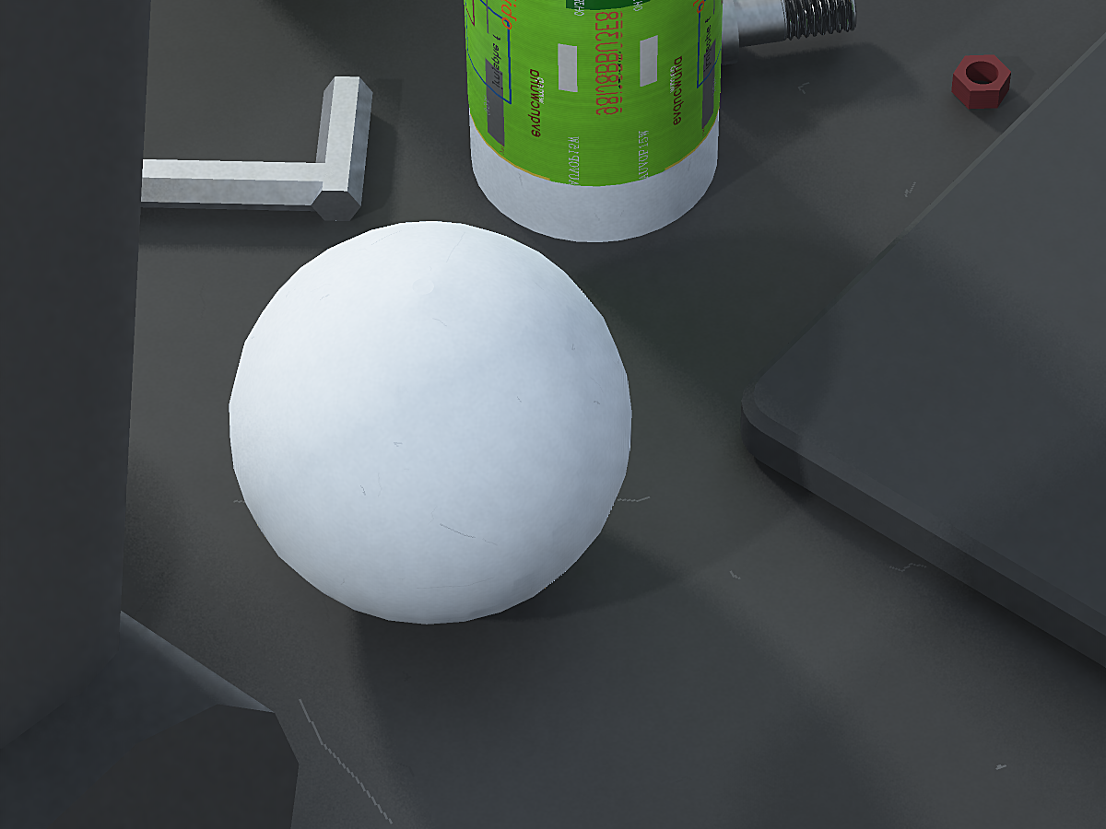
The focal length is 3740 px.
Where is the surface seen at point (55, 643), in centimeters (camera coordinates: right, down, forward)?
(-5.1, 2.4, 38.5)

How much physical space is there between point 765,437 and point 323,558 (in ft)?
0.295

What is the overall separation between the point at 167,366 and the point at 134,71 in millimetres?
328

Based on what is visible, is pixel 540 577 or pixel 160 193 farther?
pixel 160 193

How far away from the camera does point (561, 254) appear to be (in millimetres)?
691

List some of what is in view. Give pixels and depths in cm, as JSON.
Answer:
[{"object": "nut", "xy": [982, 72], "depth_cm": 71.8}]

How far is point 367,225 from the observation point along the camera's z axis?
2.285ft

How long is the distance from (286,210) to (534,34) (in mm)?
69

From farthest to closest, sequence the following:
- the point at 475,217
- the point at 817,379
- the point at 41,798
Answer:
the point at 475,217 > the point at 817,379 > the point at 41,798

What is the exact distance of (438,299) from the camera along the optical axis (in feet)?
1.949

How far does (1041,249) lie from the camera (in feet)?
2.212

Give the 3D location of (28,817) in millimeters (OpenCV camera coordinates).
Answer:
(-54, 41, 382)

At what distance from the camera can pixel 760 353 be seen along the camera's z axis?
2.214 ft

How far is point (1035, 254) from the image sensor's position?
67.3 cm

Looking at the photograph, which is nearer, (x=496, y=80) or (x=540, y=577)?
(x=540, y=577)

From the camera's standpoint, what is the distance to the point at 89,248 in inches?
13.92

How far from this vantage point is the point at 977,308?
2.182 ft

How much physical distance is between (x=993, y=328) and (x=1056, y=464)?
0.033 meters
